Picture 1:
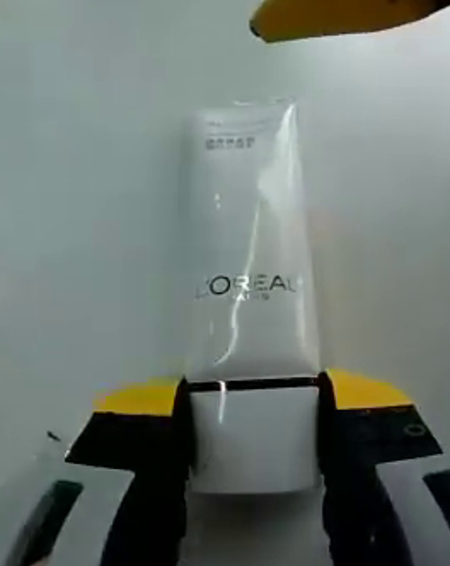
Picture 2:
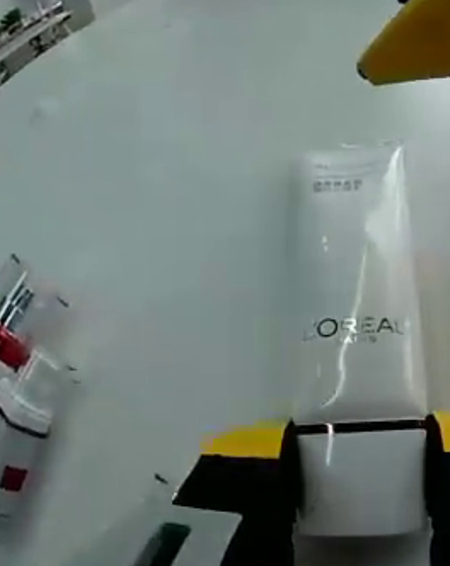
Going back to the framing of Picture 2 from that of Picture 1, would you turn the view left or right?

left

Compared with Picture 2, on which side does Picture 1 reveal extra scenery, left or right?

right

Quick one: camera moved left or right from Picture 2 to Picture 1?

right

